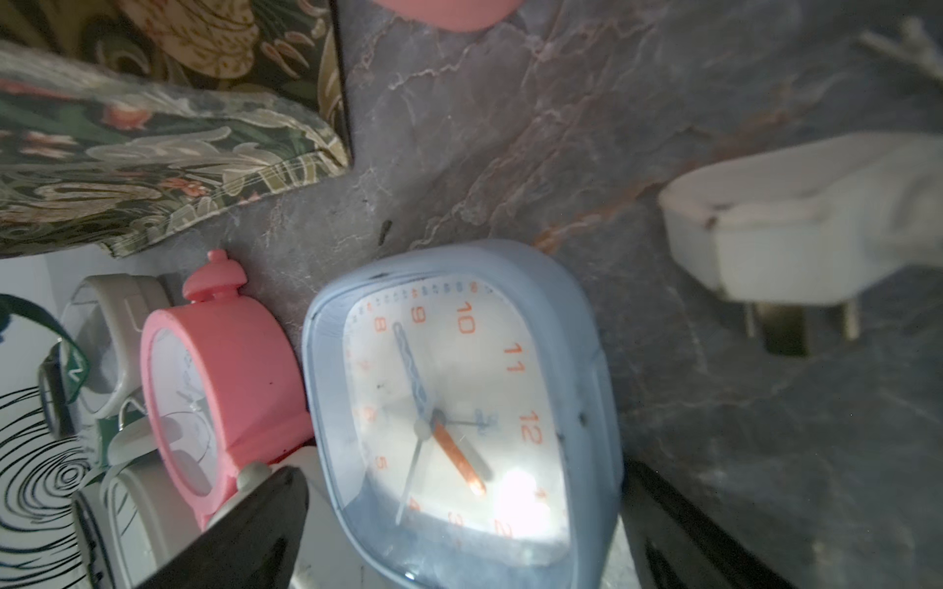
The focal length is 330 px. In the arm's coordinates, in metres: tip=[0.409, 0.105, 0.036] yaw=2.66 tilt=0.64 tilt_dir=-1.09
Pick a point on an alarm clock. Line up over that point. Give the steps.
Alarm clock: at (457, 373)
Going straight down, the gripper lands at: (463, 481)
Gap right in the image ≈ -0.001 m
Gap up in the image ≈ 0.031 m
Image right, in the arm's axes = (cos(yaw), sin(yaw)) = (cos(2.66), sin(2.66)) = (-0.886, 0.463)
Image up, in the arm's axes = (-sin(yaw), cos(yaw)) = (-0.463, -0.886)
Move = gap right * image right + gap up * image up = -0.001 * (-0.886, 0.463) + 0.031 * (-0.463, -0.886) = (-0.013, -0.028) m
Target = tip + move = (0.409, 0.105) + (-0.013, -0.028) = (0.396, 0.077) m
Distance to move = sqrt((-0.013)^2 + (-0.028)^2) = 0.031 m
Lined up already (within 0.02 m)? 0.031 >= 0.02, so no
